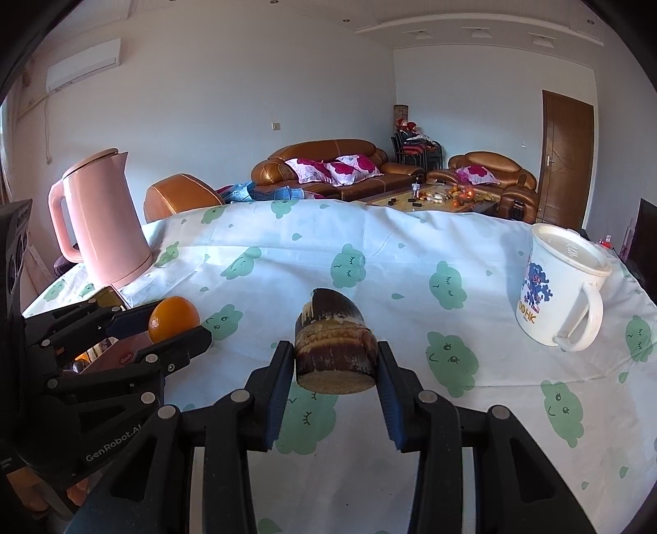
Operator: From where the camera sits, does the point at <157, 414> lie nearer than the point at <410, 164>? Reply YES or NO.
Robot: YES.
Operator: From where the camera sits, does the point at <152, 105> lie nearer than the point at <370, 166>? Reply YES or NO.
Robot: YES.
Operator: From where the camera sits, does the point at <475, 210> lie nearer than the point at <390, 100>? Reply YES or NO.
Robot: YES.
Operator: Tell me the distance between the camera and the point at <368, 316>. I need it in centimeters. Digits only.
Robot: 23
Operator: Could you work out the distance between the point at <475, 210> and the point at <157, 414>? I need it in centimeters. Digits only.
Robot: 197
